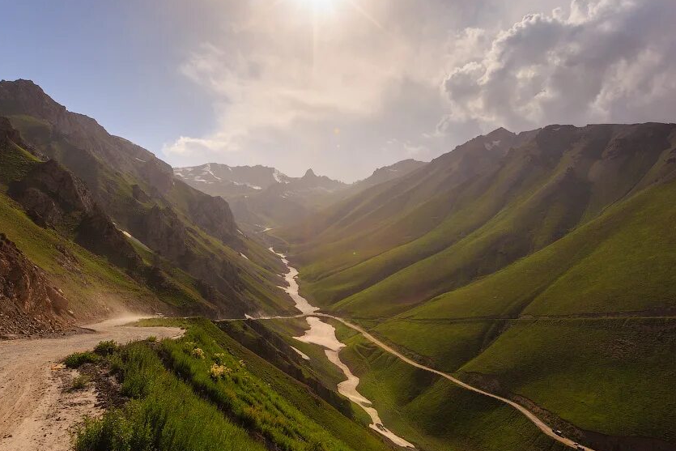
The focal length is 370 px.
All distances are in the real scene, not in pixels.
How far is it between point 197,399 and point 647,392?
94.6 metres

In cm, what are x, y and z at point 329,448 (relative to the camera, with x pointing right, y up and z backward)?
(-45, -1443, -2524)

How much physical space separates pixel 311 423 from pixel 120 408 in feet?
68.3

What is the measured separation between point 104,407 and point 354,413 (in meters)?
61.1

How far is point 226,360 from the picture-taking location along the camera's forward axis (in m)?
27.9

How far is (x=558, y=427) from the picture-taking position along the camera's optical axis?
7512 centimetres

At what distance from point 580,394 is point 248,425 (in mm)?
88056

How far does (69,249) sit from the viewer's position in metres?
72.7

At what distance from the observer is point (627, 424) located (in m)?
70.3

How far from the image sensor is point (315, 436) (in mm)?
25635

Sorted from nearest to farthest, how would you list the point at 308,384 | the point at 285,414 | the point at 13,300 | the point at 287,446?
the point at 287,446 → the point at 285,414 → the point at 13,300 → the point at 308,384

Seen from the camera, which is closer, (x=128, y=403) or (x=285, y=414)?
(x=128, y=403)

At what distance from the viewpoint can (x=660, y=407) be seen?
71.8 metres

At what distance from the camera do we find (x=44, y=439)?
39.6 ft

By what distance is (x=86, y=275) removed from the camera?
67.3 m

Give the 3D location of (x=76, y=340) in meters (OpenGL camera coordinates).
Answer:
(-23.04, -9.96, -34.01)

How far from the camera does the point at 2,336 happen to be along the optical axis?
109 ft

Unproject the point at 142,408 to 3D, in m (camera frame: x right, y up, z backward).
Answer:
(-6.09, -5.64, -12.11)

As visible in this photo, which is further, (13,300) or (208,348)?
(13,300)

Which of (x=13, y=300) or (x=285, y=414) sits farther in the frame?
(x=13, y=300)

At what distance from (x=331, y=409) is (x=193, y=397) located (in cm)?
3469

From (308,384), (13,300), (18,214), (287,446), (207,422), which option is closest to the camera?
(207,422)

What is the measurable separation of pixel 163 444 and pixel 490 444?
84.7 meters
